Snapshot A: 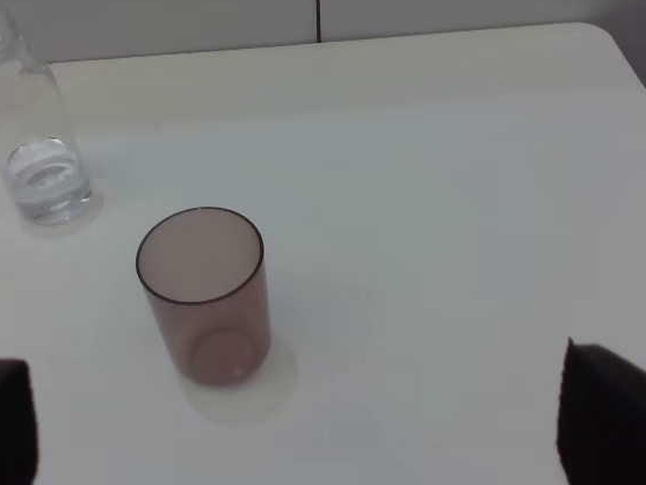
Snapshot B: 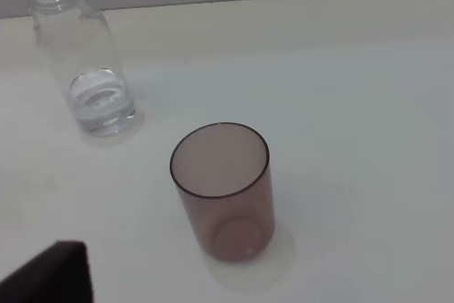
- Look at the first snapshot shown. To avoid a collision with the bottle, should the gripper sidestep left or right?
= right
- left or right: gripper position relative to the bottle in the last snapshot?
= right
